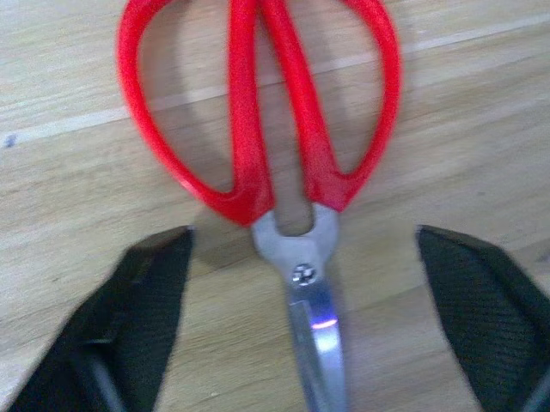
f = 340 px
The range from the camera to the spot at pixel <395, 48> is 0.115 m.
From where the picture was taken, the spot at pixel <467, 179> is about 0.121 m away.
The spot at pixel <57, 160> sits 0.103 m from the camera.
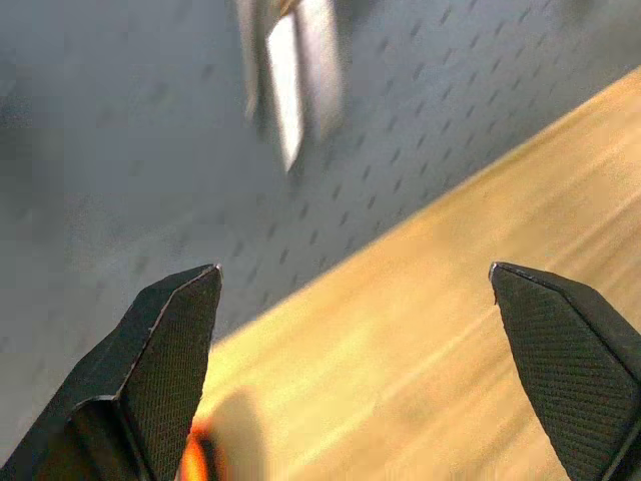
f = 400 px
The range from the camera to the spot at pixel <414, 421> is 0.208 m.
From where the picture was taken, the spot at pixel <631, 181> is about 0.281 m away.
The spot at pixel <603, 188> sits 0.283 m from the camera.
